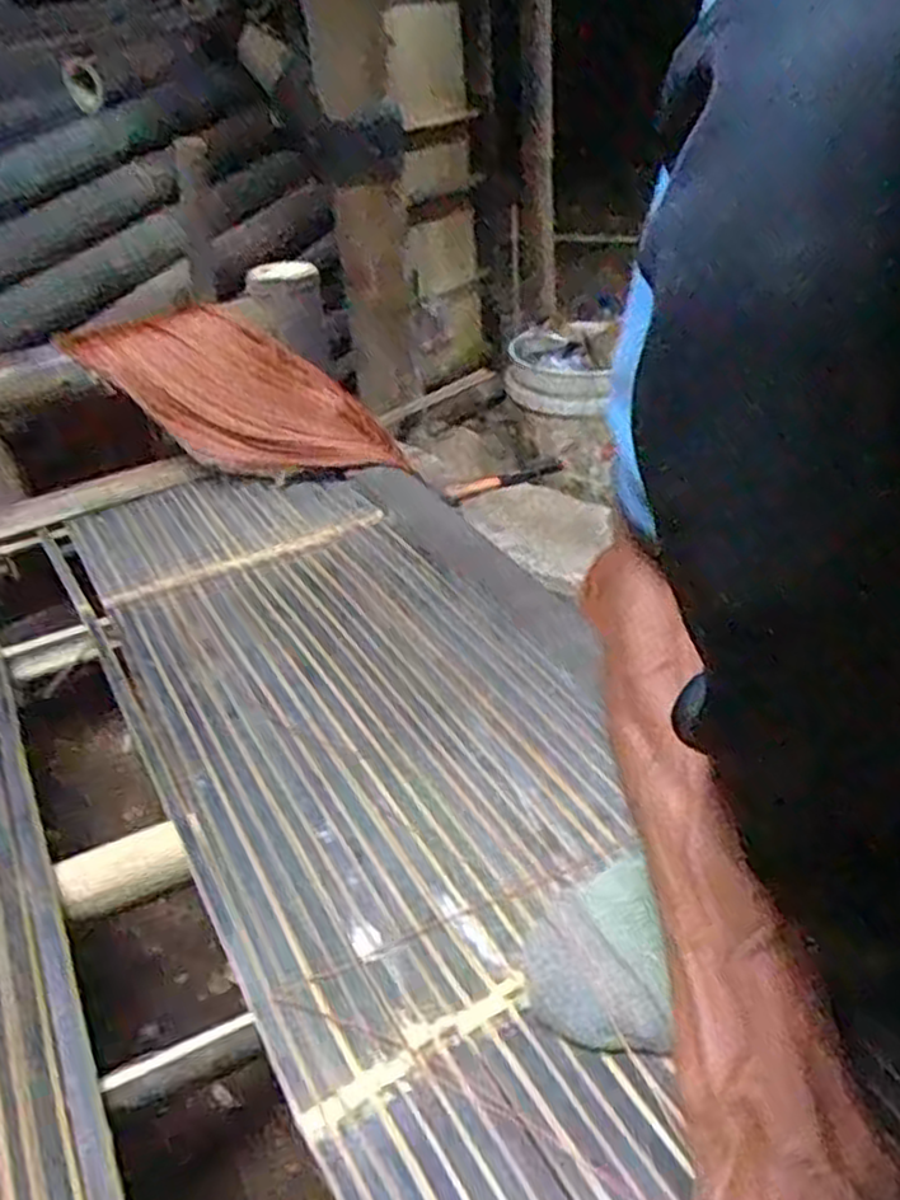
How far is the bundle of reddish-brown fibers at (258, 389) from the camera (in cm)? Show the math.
Endpoints: (64, 340), (409, 471)
Real span ≈ 38.0 cm
Span in pixels = √((409 - 64)² + (471 - 340)²) = 369 px
Focal length ≈ 920 px
Depth = focal length × real span / span in pixels = 920 × 38.0 / 369 = 94.7 cm
